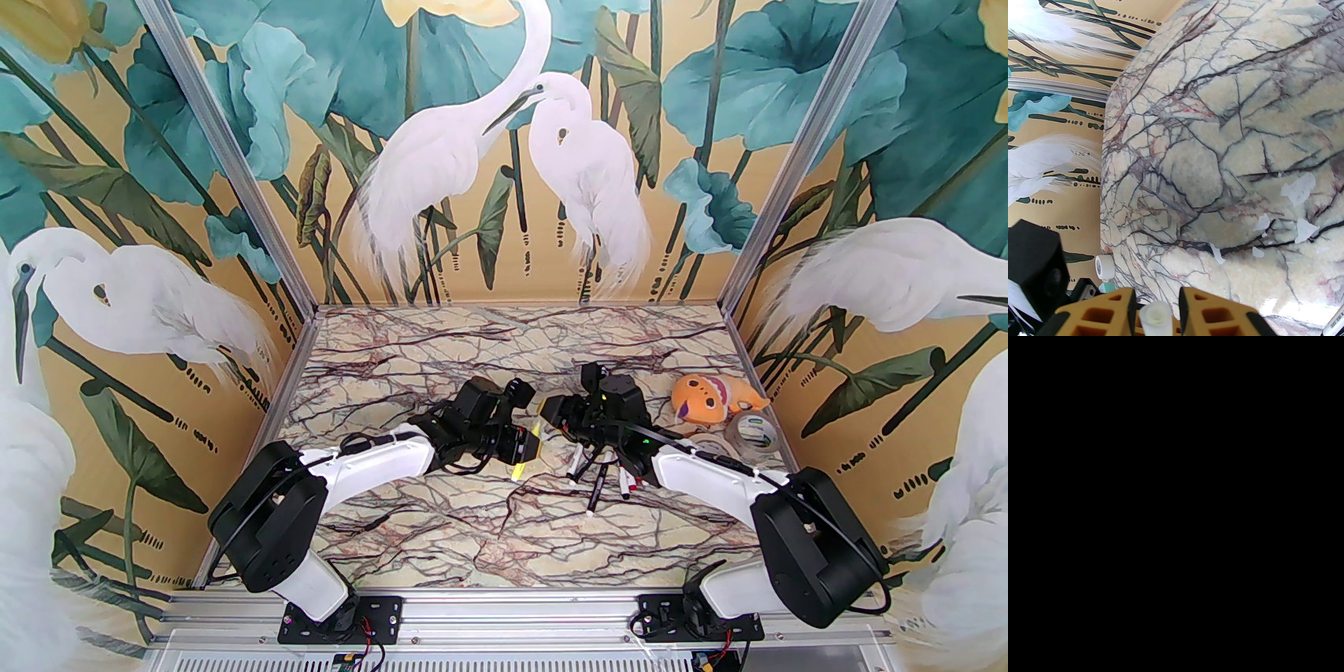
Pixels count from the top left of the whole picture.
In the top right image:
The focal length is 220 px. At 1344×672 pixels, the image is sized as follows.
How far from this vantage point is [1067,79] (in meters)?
0.64

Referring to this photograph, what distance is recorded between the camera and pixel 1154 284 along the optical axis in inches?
13.55

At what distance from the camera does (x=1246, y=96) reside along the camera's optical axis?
22.4cm

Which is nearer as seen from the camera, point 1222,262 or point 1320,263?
point 1320,263

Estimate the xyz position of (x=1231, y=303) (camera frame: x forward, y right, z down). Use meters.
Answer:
(0.067, 0.021, 0.049)

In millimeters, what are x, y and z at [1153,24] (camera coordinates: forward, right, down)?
(438, -47, -342)

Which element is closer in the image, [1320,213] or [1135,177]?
[1320,213]

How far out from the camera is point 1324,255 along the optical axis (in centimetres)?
13.5

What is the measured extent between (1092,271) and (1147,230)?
1.442 ft

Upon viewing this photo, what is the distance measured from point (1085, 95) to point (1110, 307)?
791mm

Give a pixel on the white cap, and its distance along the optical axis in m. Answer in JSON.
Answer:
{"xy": [1155, 318], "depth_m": 0.087}

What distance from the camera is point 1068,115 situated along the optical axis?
0.69m

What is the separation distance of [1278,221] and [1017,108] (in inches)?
31.31

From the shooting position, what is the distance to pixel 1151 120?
40.5cm

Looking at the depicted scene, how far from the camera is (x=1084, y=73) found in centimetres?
62.4

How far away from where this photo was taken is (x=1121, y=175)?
50.3 cm

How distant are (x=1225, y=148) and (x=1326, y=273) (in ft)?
0.57

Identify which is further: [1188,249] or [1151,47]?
[1151,47]
